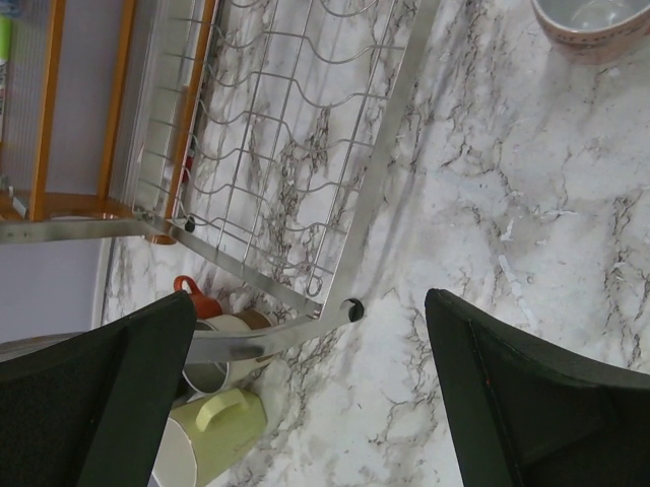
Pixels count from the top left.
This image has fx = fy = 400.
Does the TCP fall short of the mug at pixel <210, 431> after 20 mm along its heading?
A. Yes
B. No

A

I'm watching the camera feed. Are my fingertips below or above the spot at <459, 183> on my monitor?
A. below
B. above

A

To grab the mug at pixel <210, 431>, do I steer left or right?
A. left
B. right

A

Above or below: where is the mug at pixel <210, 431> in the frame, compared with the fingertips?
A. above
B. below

B

